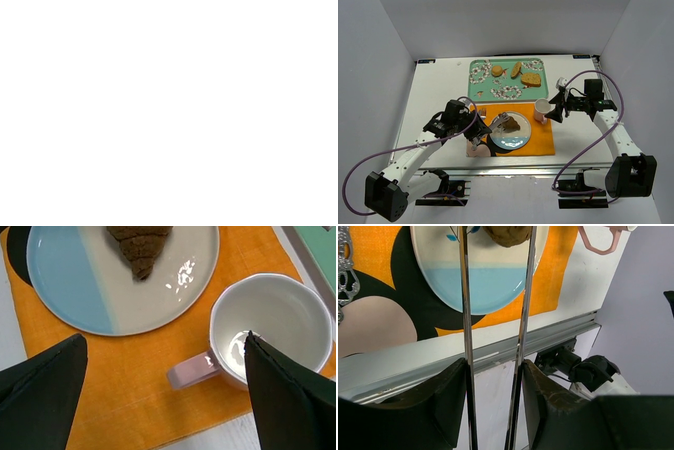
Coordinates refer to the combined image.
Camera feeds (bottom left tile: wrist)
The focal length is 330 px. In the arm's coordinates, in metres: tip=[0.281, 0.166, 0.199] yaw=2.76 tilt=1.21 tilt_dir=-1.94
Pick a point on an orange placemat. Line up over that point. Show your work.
Orange placemat: at (137, 385)
Where the gripper would land: (173, 369)
Gap right in the image ≈ -0.040 m
Gap up in the image ≈ -0.003 m
Image right, in the arm's axes = (cos(yaw), sin(yaw)) = (cos(2.76), sin(2.76)) = (-0.928, 0.372)
Image up, in the arm's axes = (-sin(yaw), cos(yaw)) = (-0.372, -0.928)
Move = gap right × image right + gap up × image up = -0.040 × (-0.928, 0.372) + (-0.003) × (-0.372, -0.928) = (0.038, -0.012) m
Goal = tip + move = (0.281, 0.166) + (0.038, -0.012) = (0.319, 0.154) m
Distance to move = √(0.038² + (-0.012)²) = 0.040 m
Already lined up (within 0.02 m)? 0.040 ≥ 0.02, so no
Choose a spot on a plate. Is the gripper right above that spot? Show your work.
Plate: at (70, 276)
Where the gripper would land: (173, 369)
Gap right in the image ≈ -0.117 m
Gap up in the image ≈ 0.111 m
Image right, in the arm's axes = (cos(yaw), sin(yaw)) = (cos(2.76), sin(2.76)) = (-0.928, 0.372)
Image up, in the arm's axes = (-sin(yaw), cos(yaw)) = (-0.372, -0.928)
Move = gap right × image right + gap up × image up = -0.117 × (-0.928, 0.372) + 0.111 × (-0.372, -0.928) = (0.067, -0.147) m
Goal = tip + move = (0.281, 0.166) + (0.067, -0.147) = (0.348, 0.019) m
Distance to move = √(0.067² + (-0.147)²) = 0.162 m
Lined up (within 0.02 m)? 0.162 ≥ 0.02, so no
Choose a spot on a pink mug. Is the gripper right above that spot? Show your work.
Pink mug: at (271, 323)
Where the gripper would land: (173, 369)
Gap right in the image ≈ 0.080 m
Gap up in the image ≈ 0.043 m
Image right, in the arm's axes = (cos(yaw), sin(yaw)) = (cos(2.76), sin(2.76)) = (-0.928, 0.372)
Image up, in the arm's axes = (-sin(yaw), cos(yaw)) = (-0.372, -0.928)
Move = gap right × image right + gap up × image up = 0.080 × (-0.928, 0.372) + 0.043 × (-0.372, -0.928) = (-0.090, -0.010) m
Goal = tip + move = (0.281, 0.166) + (-0.090, -0.010) = (0.191, 0.156) m
Distance to move = √((-0.090)² + (-0.010)²) = 0.091 m
Lined up (within 0.02 m)? 0.091 ≥ 0.02, so no
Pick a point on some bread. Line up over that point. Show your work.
Bread: at (138, 226)
Where the gripper would land: (173, 369)
Gap right in the image ≈ -0.039 m
Gap up in the image ≈ 0.147 m
Image right, in the arm's axes = (cos(yaw), sin(yaw)) = (cos(2.76), sin(2.76)) = (-0.928, 0.372)
Image up, in the arm's axes = (-sin(yaw), cos(yaw)) = (-0.372, -0.928)
Move = gap right × image right + gap up × image up = -0.039 × (-0.928, 0.372) + 0.147 × (-0.372, -0.928) = (-0.018, -0.151) m
Goal = tip + move = (0.281, 0.166) + (-0.018, -0.151) = (0.263, 0.015) m
Distance to move = √((-0.018)² + (-0.151)²) = 0.152 m
Already lined up (within 0.02 m)? 0.152 ≥ 0.02, so no
